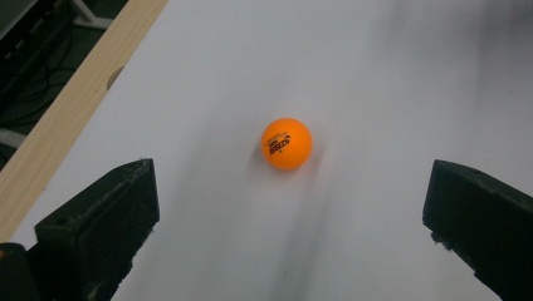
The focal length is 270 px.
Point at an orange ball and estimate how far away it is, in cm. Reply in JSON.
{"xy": [285, 139], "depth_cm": 19.8}
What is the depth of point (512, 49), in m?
0.241
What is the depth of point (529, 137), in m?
0.208
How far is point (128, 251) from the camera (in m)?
0.071
